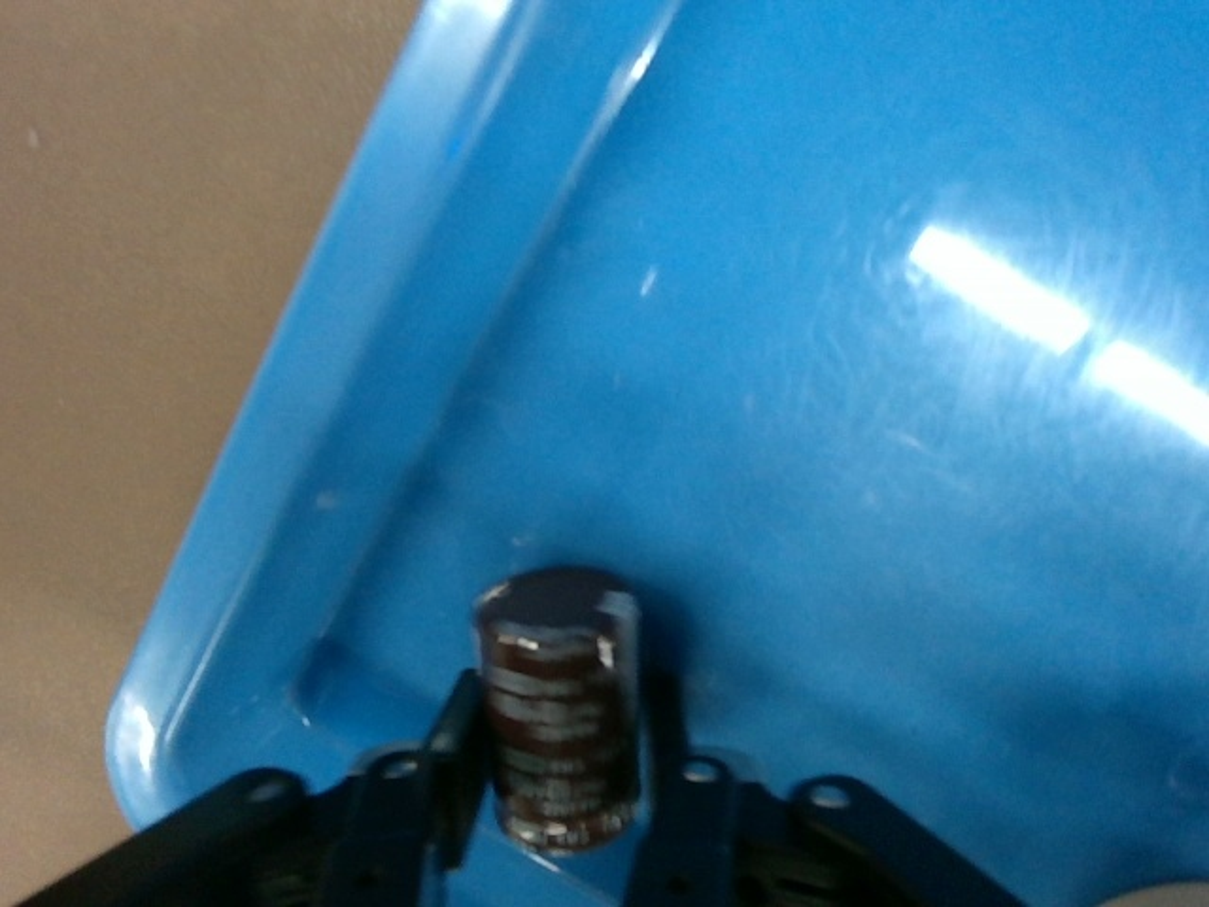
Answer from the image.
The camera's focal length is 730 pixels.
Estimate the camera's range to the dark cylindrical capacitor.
around 0.128m

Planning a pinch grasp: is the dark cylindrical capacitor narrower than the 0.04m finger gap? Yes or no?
yes

